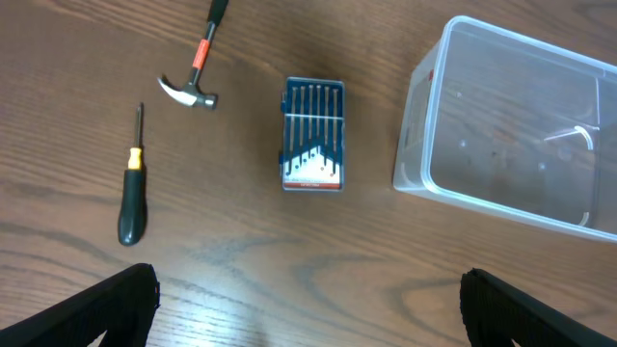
Does the claw lie to the right of the hammer at (187, 95) here? Format: JSON
Answer: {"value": true}
Tell me: right or left, which direction moves the gripper away from the container at (506, 154)? Format: JSON
Answer: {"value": "left"}
What horizontal direction, left or right, takes the screwdriver at (131, 220) to the container at (506, 154) in this picture? Format: JSON
Answer: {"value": "right"}
